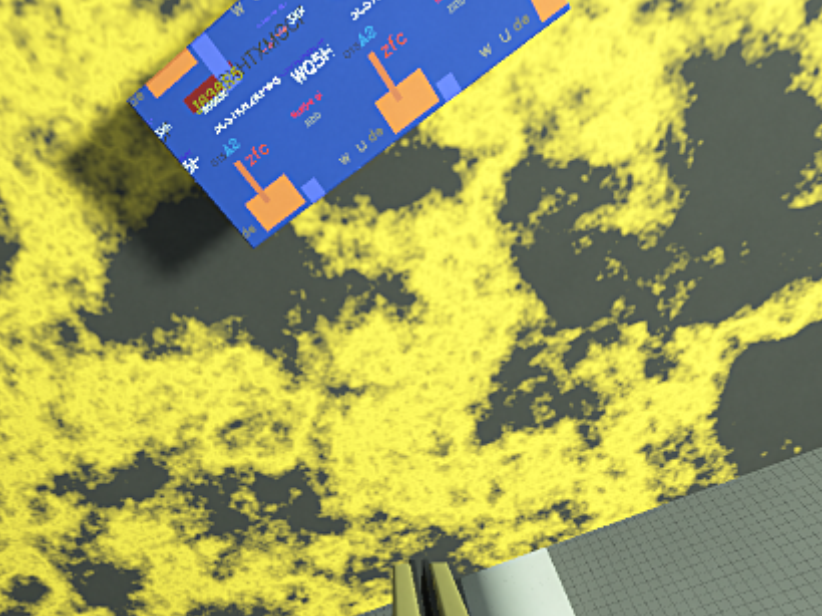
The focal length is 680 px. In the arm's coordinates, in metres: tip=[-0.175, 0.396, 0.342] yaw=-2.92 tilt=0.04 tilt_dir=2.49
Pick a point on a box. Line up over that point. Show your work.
Box: pixel (347, 53)
Spot straight below the gripper: (333, 168)
Error right in the picture ≈ 0.003 m
Error up in the picture ≈ 0.055 m
Picture right, in the arm's axes = (cos(yaw), sin(yaw)) = (cos(-2.92), sin(-2.92)) = (-0.976, -0.220)
Picture up, in the arm's axes = (-sin(yaw), cos(yaw)) = (0.220, -0.976)
Move = error right · picture right + error up · picture up = 0.003 · (-0.976, -0.220) + 0.055 · (0.220, -0.976) = (0.009, -0.054) m
Target = tip + move = (-0.175, 0.396) + (0.009, -0.054) = (-0.166, 0.342) m
Length of the move = √(0.009² + (-0.054)²) = 0.055 m
Lined up to begin with (within 0.02 m)? 0.055 ≥ 0.02, so no
